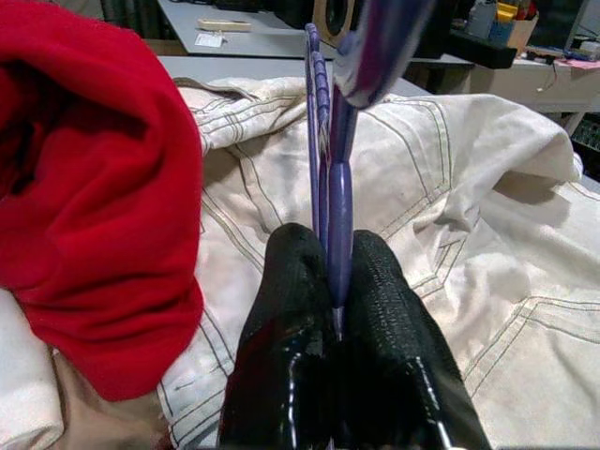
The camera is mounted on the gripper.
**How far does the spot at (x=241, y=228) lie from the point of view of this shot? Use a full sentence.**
The camera sees the spot at (x=241, y=228) at a depth of 10.0in.

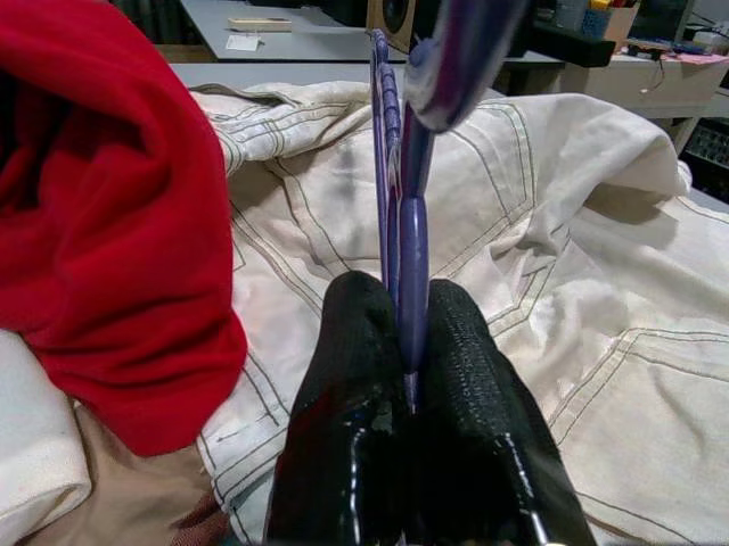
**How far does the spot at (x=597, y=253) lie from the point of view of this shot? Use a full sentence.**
The camera sees the spot at (x=597, y=253) at a depth of 11.5in.

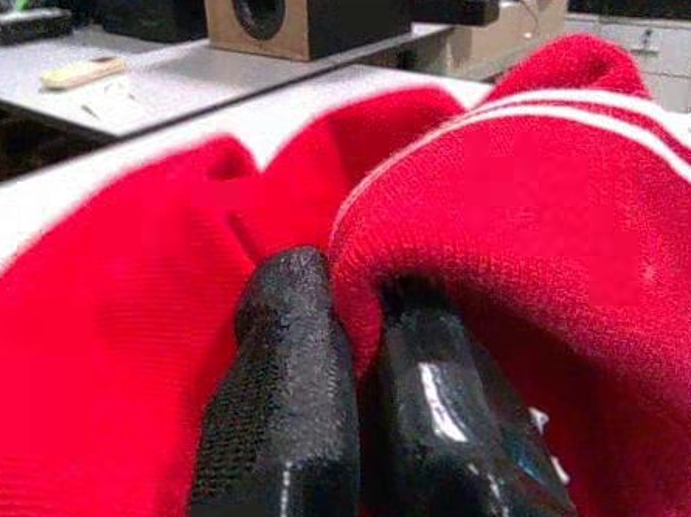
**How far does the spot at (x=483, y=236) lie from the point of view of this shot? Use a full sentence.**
The camera sees the spot at (x=483, y=236) at a depth of 2.8in.

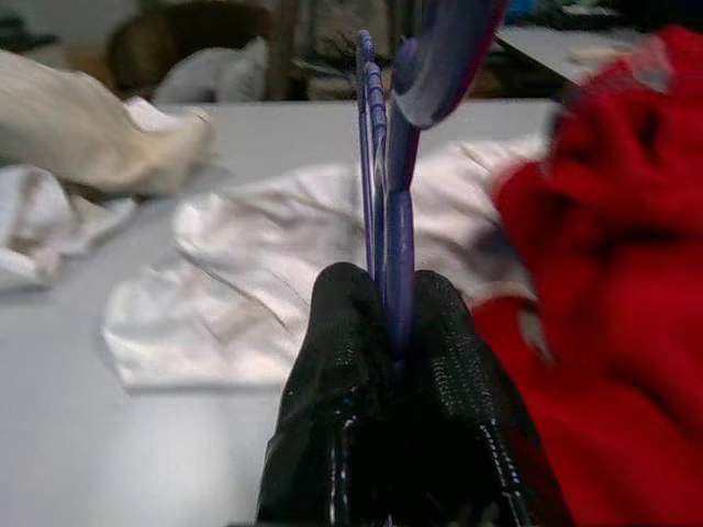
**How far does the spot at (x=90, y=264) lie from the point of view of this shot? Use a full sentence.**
The camera sees the spot at (x=90, y=264) at a depth of 12.6in.

